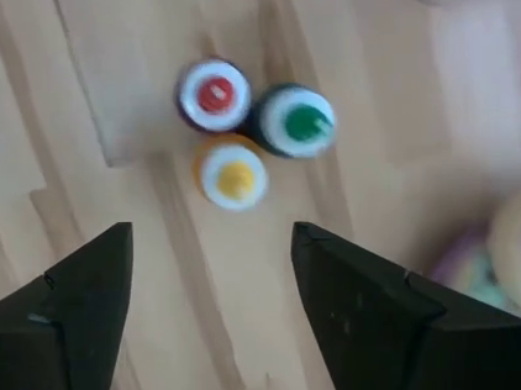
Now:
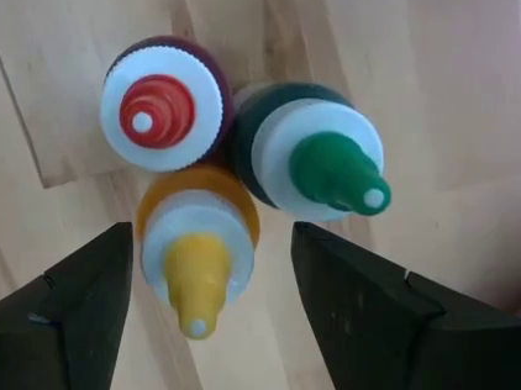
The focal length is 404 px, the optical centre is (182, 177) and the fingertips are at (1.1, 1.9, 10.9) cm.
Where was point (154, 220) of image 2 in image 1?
[202, 171]
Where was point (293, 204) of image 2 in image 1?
[289, 144]
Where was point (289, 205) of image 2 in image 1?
[288, 148]
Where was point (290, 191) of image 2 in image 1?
[287, 140]
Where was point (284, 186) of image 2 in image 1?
[284, 135]
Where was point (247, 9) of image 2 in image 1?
[251, 40]
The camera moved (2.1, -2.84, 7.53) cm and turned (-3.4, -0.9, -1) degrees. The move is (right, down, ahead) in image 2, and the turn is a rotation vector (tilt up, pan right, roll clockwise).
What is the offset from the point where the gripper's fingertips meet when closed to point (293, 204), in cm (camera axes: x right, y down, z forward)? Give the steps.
Match in image 1: (289, 144)
Lens distortion: small
Corrected for the turn = (289, 144) rotated by (3.4, 0.9, 1) degrees = (297, 121)
Shift in y = 121 - 204 = -83 px
Pixels from centre = 121 - 177 = -56 px
Depth = (focal length · move down - pixels from centre · move ahead) / shift = (404 · (-2.84) - (-56) · 7.53) / (-83) = (-1147.36 - (-421.68)) / (-83) = -725.68 / (-83) = 8.7 cm
Right of the camera = (x - centre x) · depth / focal length = (293 - 182) · 8.7 / 404 = 2.4 cm
Down from the camera = (y - centre y) · depth / focal length = (204 - 177) · 8.7 / 404 = 0.6 cm
From the fingertips = (right, down, depth) - fingertips = (2.4, 0.6, 8.7) - (1.1, 1.9, 10.9) = (1.3, -1.3, -2.2) cm
If I closed now, would that point be between the fingertips? no
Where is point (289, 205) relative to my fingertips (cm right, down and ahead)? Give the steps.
Match in image 1: (288, 148)
Lens distortion: small
Corrected for the turn = (288, 148) rotated by (3.4, 0.9, 1) degrees = (296, 126)
Shift in y = 126 - 205 = -79 px
Pixels from centre = 126 - 177 = -51 px
Depth = (focal length · move down - pixels from centre · move ahead) / shift = (404 · (-2.84) - (-51) · 7.53) / (-79) = (-1147.36 - (-384.03)) / (-79) = -763.33 / (-79) = 9.7 cm
Right of the camera = (x - centre x) · depth / focal length = (289 - 182) · 9.7 / 404 = 2.6 cm
Down from the camera = (y - centre y) · depth / focal length = (205 - 177) · 9.7 / 404 = 0.7 cm
From the fingertips = (right, down, depth) - fingertips = (2.6, 0.7, 9.7) - (1.1, 1.9, 10.9) = (1.5, -1.2, -1.2) cm
If I closed now, would that point be between the fingertips? maybe
